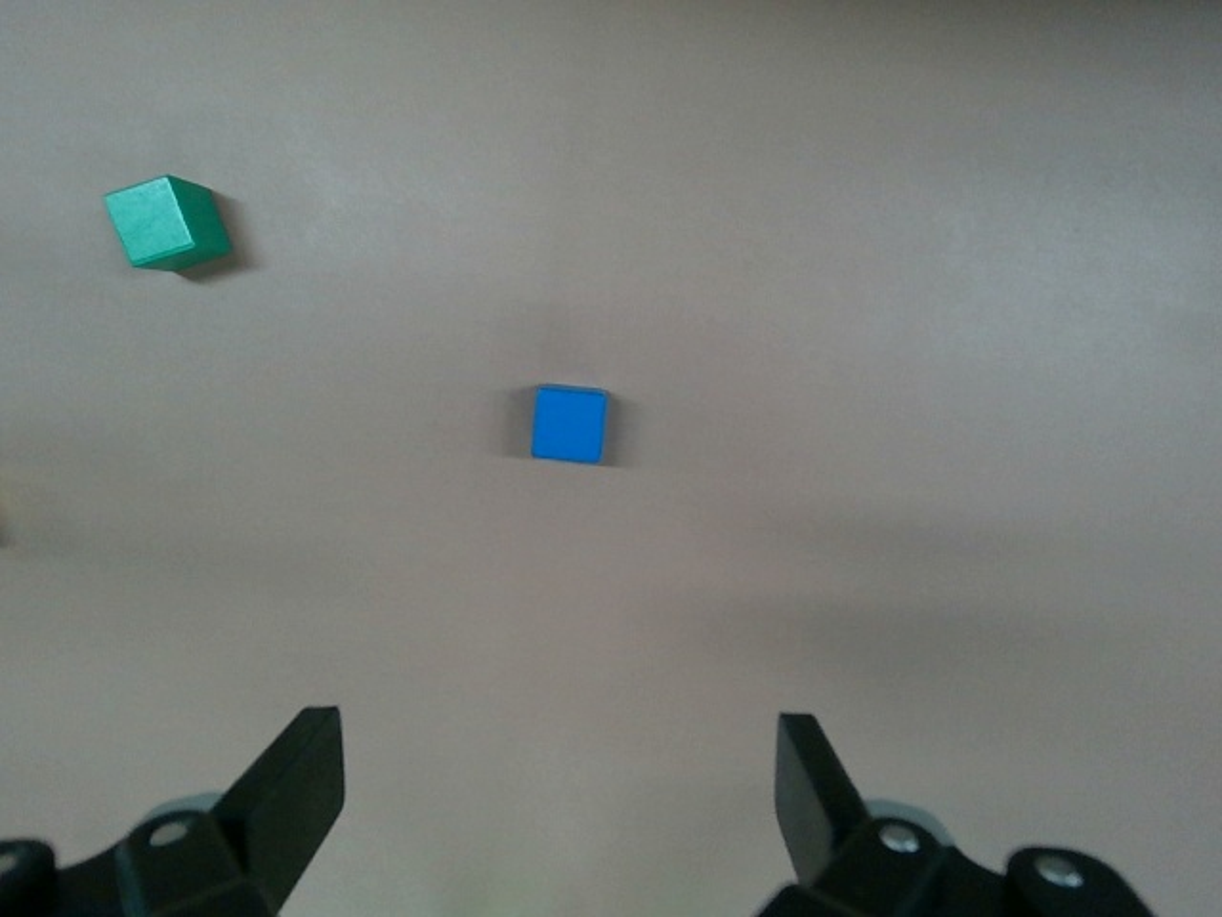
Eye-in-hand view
(1) Does a 1 inch opening suffice to grasp the block located at (167, 220) across its width? (Y/N)
Solution: N
(2) Looking at this photo, what's the depth of the block located at (167, 220) in inches?
Solution: Approximately 19 inches
